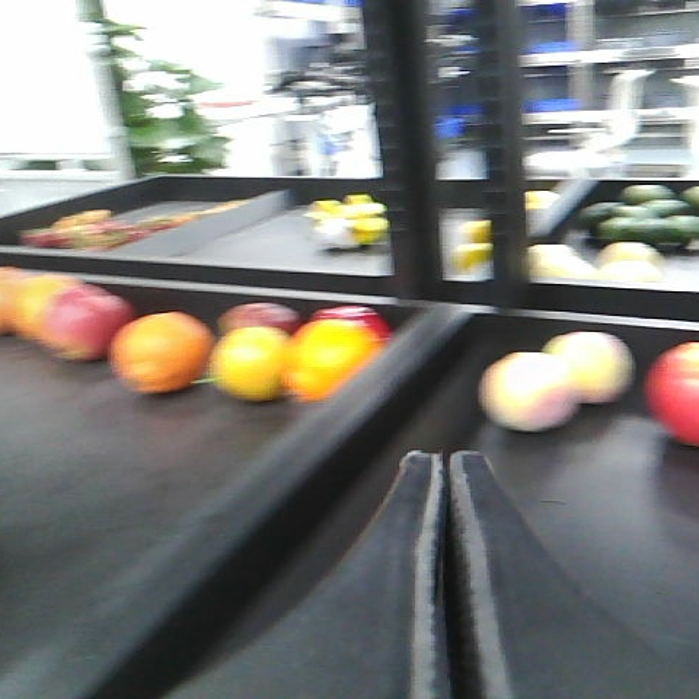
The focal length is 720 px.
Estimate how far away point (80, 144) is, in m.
1.896
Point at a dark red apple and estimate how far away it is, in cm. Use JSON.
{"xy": [264, 313], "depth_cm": 88.6}
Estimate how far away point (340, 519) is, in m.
0.570
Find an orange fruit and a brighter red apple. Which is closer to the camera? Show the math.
Orange fruit: pixel (160, 350), depth: about 80.7 cm
Brighter red apple: pixel (86, 313), depth: about 91.6 cm
Comparison: 80.7 < 91.6
Closer: orange fruit
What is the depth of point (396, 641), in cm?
6.6
